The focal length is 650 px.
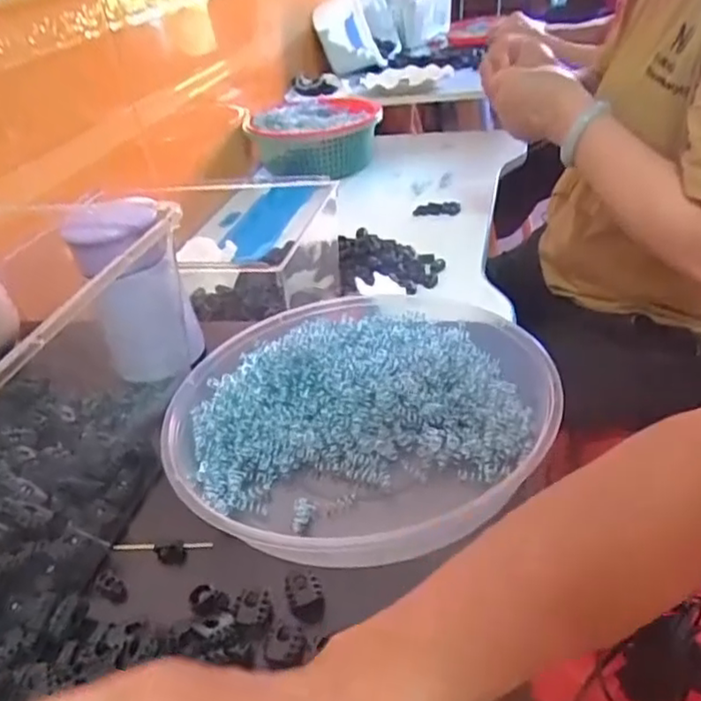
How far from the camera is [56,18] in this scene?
0.712 metres

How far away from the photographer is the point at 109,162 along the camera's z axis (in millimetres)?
974

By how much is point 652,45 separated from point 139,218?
60.5cm

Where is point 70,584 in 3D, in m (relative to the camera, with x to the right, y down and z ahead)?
(-0.149, 0.124, 0.345)

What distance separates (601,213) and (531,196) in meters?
0.600

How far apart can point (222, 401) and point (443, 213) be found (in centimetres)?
63.2

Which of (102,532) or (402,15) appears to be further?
(402,15)

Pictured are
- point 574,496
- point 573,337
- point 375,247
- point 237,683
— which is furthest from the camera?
point 375,247

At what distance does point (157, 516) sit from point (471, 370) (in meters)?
0.217

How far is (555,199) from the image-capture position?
80.6cm

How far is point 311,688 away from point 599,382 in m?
0.644

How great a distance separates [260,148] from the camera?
3.663 feet

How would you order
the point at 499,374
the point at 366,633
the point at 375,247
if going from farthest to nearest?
the point at 375,247
the point at 499,374
the point at 366,633

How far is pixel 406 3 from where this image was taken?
1.874 meters

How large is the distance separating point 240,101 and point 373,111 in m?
0.470

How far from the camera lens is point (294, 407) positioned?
428mm

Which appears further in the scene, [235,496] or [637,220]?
[637,220]

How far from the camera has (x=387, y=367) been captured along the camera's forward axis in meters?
0.429

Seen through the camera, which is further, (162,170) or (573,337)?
(162,170)

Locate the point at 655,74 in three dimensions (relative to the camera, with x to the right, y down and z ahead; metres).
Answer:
(0.309, -0.280, 0.659)

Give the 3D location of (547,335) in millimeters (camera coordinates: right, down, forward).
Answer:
(228, -17, 750)

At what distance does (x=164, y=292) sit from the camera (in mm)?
433

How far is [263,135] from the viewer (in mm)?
1083
